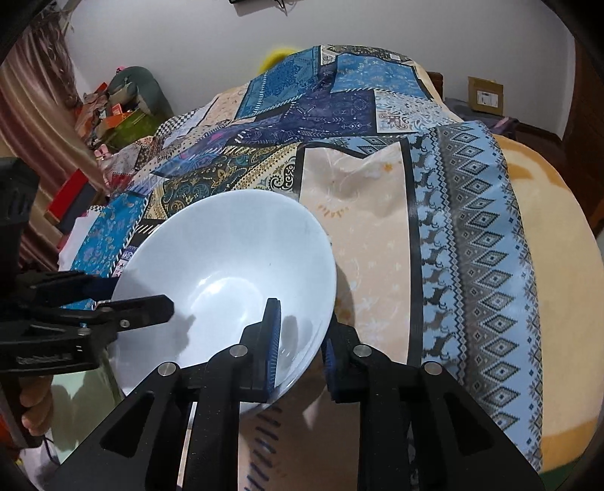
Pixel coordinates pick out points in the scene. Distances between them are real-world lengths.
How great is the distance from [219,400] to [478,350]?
12.9 centimetres

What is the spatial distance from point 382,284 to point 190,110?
1.820 metres

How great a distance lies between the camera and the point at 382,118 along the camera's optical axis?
0.283 metres

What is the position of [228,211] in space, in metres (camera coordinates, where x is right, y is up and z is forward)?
(-0.049, 0.029, 0.163)

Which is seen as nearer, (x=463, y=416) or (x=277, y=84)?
(x=463, y=416)

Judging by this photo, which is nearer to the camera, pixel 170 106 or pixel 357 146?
pixel 357 146

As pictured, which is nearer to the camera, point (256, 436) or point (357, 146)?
point (256, 436)

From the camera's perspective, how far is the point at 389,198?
0.166 metres

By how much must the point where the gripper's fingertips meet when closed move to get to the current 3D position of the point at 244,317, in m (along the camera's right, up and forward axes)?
(-0.035, -0.008, 0.021)

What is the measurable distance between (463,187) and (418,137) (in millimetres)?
56

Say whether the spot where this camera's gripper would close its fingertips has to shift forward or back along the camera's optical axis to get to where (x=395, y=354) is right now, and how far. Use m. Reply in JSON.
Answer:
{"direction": "back", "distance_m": 0.024}

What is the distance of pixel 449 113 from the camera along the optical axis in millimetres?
274

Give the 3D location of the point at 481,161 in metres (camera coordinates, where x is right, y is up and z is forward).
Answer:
(0.139, 0.067, 0.124)

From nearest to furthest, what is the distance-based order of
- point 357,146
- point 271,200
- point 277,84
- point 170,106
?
point 271,200
point 357,146
point 277,84
point 170,106

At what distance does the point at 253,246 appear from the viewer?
0.163m

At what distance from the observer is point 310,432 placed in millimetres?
94

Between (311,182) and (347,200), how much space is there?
0.037 m

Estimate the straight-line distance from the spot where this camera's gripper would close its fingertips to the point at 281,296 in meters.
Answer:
0.021

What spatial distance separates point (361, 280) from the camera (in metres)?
0.143

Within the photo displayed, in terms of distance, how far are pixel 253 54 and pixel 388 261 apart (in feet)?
4.873

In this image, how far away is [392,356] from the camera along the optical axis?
105 mm

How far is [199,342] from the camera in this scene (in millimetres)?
144

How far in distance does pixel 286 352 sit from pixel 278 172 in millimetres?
149

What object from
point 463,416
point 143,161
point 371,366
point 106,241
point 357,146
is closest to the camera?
point 463,416

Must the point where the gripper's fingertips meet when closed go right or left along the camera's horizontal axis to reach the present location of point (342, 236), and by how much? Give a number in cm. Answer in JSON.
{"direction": "right", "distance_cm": 3.3}

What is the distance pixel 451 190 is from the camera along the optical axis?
14.1 centimetres

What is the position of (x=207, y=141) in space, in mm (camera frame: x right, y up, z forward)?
(-155, 192, 359)
